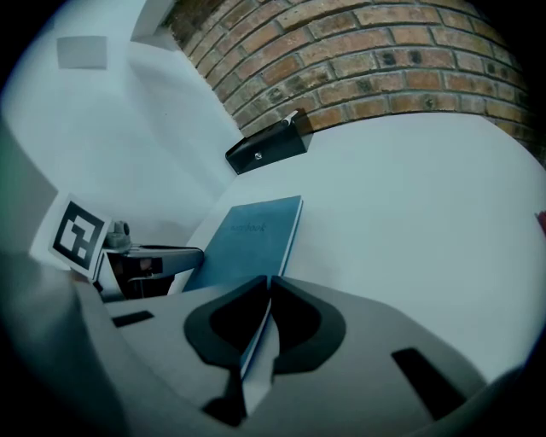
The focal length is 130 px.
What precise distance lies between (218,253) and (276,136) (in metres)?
0.27

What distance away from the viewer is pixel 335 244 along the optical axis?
11.5 centimetres

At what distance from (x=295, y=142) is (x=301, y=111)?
0.397ft

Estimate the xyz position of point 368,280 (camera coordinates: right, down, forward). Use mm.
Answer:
(77, 52, 81)

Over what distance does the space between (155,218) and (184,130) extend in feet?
0.86

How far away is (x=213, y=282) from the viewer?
143mm

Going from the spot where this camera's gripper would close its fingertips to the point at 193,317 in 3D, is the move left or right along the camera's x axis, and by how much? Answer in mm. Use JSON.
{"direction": "left", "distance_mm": 29}

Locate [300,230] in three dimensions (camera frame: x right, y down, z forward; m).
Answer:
(0.035, 0.018, 0.148)

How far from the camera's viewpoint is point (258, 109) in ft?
1.15

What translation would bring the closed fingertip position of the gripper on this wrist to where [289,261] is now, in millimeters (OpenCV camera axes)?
(26, -4, 23)

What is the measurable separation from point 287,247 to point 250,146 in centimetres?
29.2

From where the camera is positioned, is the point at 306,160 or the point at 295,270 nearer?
the point at 295,270

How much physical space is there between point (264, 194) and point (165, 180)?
0.28m

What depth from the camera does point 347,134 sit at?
9.63 inches

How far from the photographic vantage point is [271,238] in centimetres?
14.8

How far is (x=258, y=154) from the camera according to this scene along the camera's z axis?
1.044ft

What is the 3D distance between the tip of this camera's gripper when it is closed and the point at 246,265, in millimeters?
40

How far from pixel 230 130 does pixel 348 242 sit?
0.50 metres

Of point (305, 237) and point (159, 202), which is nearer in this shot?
point (305, 237)

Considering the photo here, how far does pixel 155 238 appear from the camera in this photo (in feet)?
0.90

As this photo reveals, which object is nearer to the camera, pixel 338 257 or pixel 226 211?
pixel 338 257

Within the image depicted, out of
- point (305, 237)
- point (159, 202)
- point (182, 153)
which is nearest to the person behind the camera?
point (305, 237)

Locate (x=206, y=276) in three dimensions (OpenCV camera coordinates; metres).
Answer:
(-0.086, 0.082, 0.154)

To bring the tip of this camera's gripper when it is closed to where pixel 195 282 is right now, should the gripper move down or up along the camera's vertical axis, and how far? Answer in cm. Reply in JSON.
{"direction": "down", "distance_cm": 4.3}

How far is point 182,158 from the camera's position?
30.6 centimetres

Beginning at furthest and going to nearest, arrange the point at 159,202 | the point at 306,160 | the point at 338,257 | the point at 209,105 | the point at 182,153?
the point at 209,105 > the point at 182,153 > the point at 159,202 > the point at 306,160 > the point at 338,257

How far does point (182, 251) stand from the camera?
0.15 meters
